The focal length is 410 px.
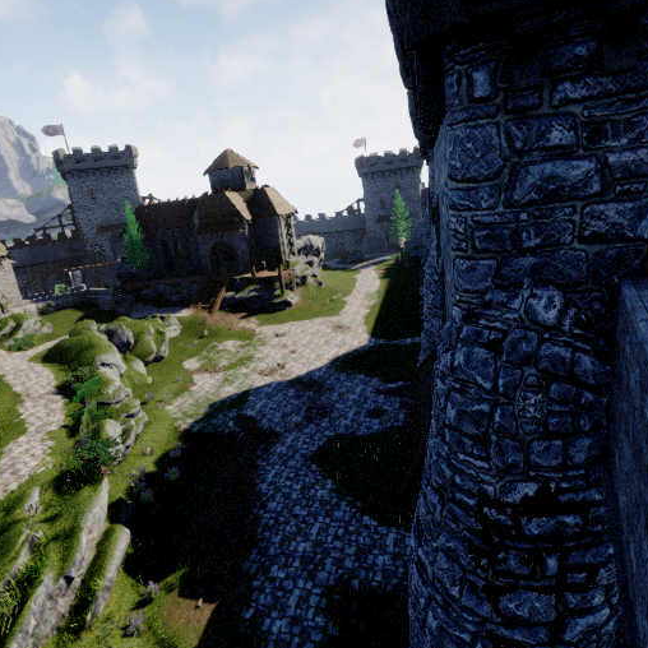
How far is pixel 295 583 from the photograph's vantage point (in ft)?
44.7

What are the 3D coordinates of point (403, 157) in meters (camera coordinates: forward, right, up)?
(69.85, 13.40, 28.62)

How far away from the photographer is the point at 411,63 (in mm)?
7772

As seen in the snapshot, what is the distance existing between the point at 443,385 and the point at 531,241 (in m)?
2.61

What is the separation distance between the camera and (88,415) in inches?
817

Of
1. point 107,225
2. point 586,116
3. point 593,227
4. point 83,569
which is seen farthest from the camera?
point 107,225

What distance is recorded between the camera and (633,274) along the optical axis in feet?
19.4

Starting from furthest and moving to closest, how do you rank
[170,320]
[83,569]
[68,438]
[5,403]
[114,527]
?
[170,320]
[5,403]
[68,438]
[114,527]
[83,569]

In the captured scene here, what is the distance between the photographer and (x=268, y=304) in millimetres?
42029

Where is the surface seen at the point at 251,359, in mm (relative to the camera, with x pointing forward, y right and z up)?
(31701, -5730, -2675)

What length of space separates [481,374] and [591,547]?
3309 millimetres

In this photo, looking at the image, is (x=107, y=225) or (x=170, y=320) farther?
(x=107, y=225)

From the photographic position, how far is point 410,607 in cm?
896

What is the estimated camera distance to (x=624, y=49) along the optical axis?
197 inches

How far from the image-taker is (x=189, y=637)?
484 inches

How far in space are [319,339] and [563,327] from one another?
28324 mm

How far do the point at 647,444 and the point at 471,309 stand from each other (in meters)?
3.22

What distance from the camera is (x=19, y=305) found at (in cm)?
4150

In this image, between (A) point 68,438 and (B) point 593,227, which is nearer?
(B) point 593,227

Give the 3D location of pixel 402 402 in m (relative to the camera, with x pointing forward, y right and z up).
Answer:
(24.01, 4.42, -4.45)

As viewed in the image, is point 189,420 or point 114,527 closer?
point 114,527

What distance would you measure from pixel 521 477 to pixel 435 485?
168cm

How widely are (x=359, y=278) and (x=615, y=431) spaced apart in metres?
50.0
